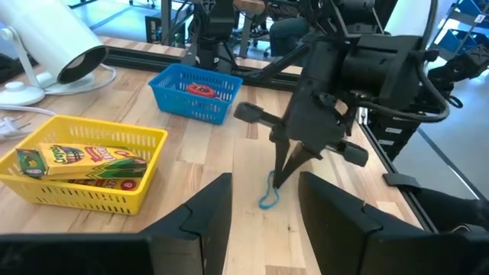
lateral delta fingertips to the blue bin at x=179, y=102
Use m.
left: 0.133 m
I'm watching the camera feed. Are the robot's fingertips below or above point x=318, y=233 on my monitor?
above
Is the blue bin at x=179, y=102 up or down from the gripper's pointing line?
down
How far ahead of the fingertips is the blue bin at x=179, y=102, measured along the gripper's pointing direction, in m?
0.348 m
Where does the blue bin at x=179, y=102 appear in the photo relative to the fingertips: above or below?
above
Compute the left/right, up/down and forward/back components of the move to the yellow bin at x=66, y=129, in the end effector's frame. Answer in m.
left: 0.255 m, down: 0.045 m and forward: 0.220 m
